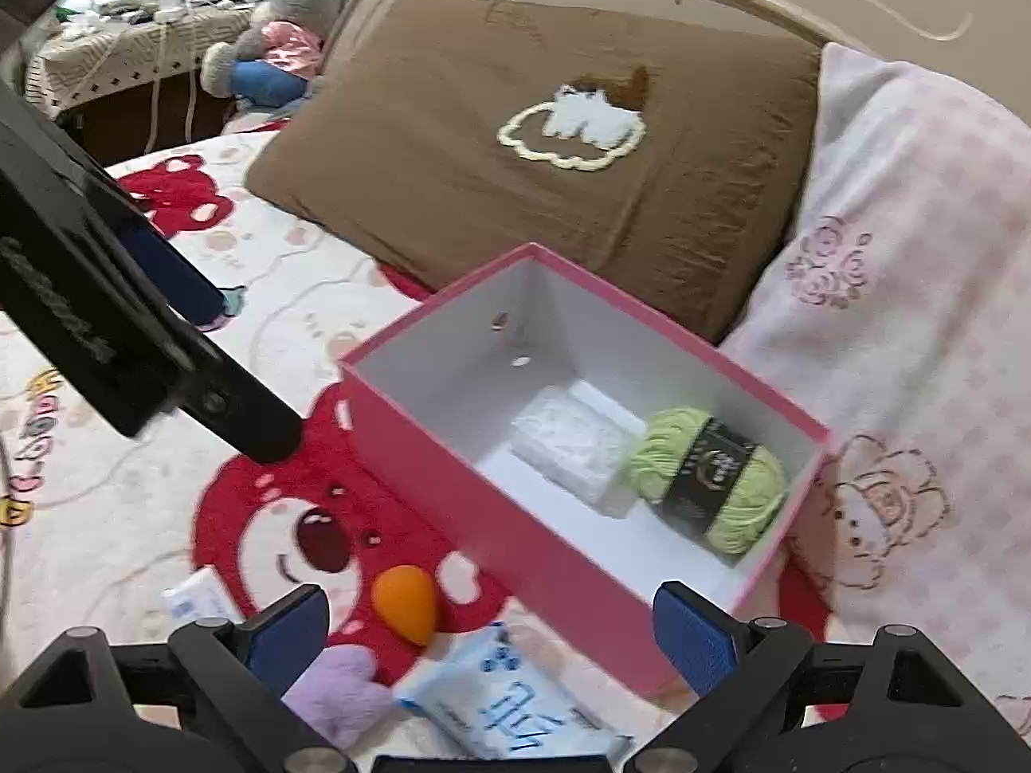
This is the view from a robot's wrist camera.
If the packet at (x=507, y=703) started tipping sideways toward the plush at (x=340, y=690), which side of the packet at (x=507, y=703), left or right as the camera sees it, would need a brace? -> left
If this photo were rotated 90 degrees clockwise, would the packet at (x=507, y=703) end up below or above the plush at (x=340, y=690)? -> below
